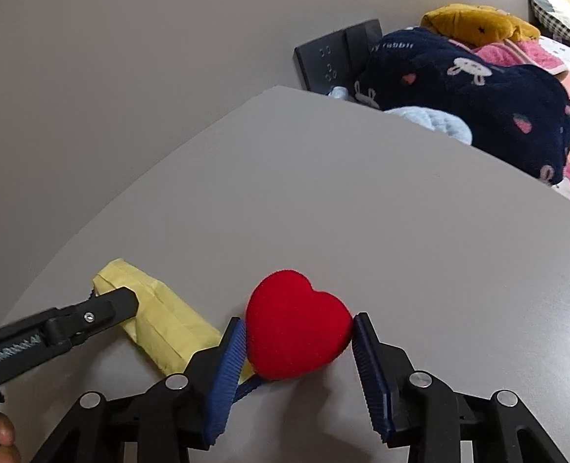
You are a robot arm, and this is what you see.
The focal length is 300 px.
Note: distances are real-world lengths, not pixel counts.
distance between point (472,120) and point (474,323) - 231mm
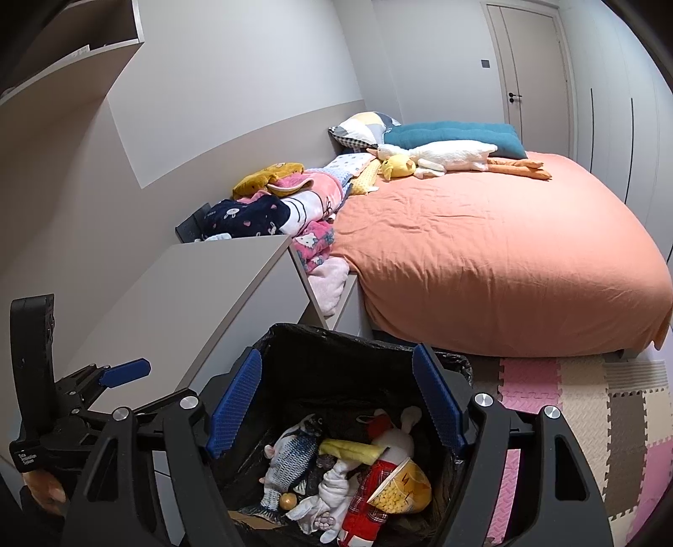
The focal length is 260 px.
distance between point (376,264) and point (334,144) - 1316mm
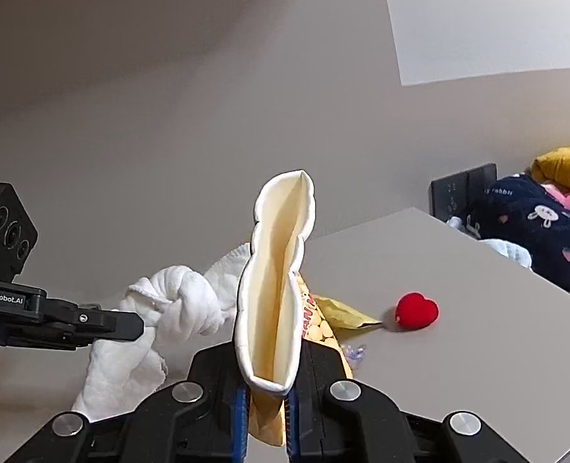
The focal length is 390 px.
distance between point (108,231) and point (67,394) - 255mm
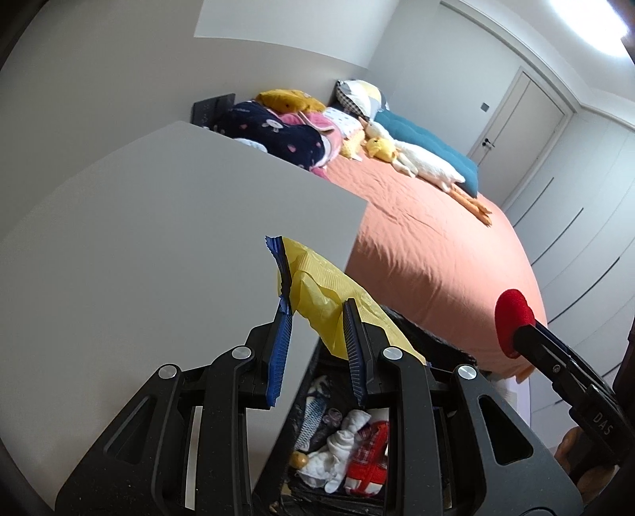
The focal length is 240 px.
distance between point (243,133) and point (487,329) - 1252mm
